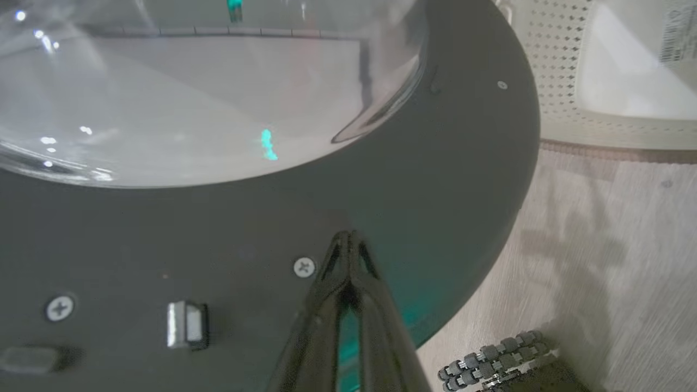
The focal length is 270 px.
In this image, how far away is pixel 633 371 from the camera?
1.224 feet

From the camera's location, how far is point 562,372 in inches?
18.04

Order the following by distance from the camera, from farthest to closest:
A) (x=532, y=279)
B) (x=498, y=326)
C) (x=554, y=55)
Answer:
(x=498, y=326) → (x=532, y=279) → (x=554, y=55)

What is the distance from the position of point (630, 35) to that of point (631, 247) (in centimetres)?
28.9

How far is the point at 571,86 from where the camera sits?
37.3cm

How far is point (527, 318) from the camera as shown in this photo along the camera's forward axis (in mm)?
564

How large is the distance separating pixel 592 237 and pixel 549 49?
29.6cm

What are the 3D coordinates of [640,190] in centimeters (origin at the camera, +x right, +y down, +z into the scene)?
(39.9, -4.0, 34.5)

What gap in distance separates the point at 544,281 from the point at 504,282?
10.8 centimetres

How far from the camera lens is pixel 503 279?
61.7 centimetres

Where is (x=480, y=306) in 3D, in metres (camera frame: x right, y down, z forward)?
(0.352, 0.235, 0.708)

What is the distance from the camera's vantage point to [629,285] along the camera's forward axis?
1.219ft

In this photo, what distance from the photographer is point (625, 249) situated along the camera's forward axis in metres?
0.37

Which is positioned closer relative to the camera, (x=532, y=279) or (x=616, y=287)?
(x=616, y=287)

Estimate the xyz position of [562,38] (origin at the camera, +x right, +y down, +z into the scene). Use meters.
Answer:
(0.300, -0.255, 0.357)

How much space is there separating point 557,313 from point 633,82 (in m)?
0.40

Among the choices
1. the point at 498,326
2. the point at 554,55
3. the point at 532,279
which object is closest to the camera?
the point at 554,55

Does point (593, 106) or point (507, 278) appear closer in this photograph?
point (593, 106)

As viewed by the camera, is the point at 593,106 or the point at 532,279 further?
the point at 532,279

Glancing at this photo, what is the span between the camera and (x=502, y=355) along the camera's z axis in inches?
17.61

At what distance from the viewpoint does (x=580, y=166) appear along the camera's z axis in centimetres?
42.0

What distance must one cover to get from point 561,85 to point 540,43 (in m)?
0.07

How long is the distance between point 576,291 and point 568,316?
56mm
